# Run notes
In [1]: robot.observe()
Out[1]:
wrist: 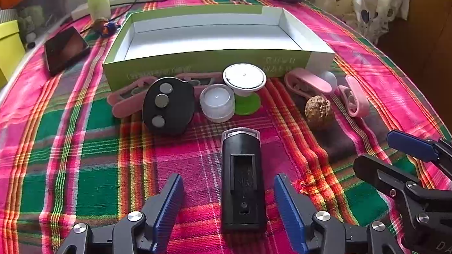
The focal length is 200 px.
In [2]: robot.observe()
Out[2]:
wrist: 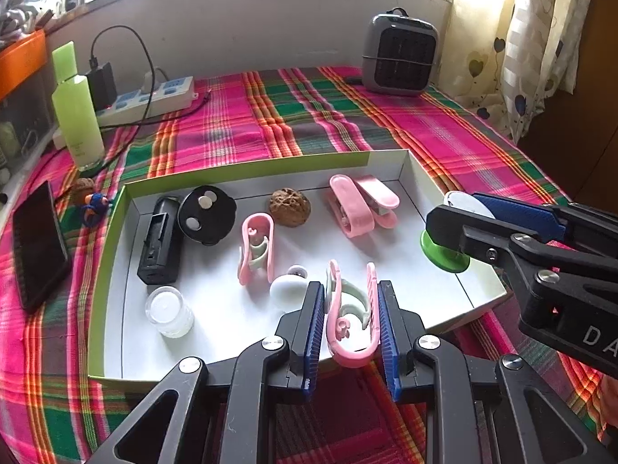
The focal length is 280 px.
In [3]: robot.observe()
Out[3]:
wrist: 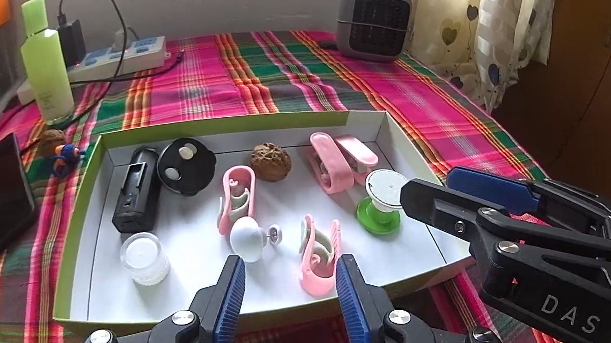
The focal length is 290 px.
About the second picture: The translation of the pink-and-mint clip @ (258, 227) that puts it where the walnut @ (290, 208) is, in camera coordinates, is 21 mm to the right, 12 mm up and 6 mm forward.
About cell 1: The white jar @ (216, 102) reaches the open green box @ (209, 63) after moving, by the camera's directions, 8 mm to the left, 39 mm up and 22 mm forward.
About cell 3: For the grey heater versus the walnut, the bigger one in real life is the grey heater.
